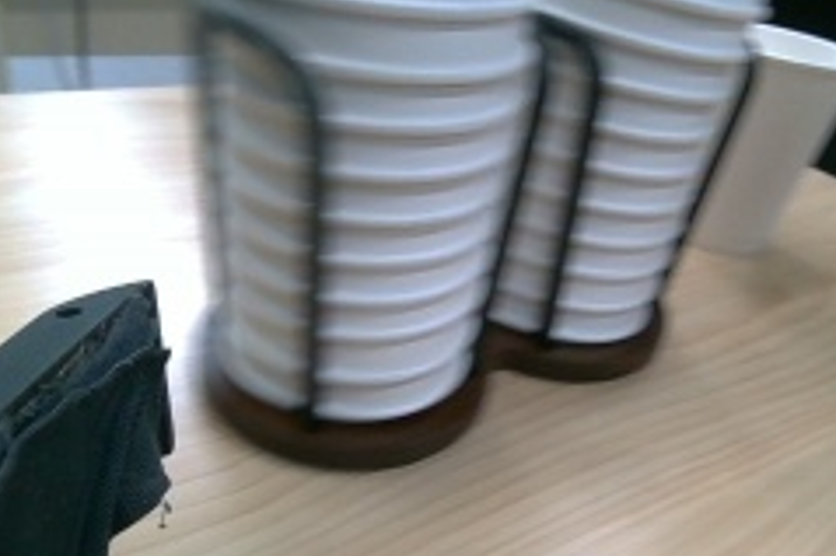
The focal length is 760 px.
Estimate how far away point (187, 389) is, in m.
0.259
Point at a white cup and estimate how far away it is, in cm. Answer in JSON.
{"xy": [813, 71], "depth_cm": 35.5}
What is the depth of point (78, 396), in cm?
7.1
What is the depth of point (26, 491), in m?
0.064
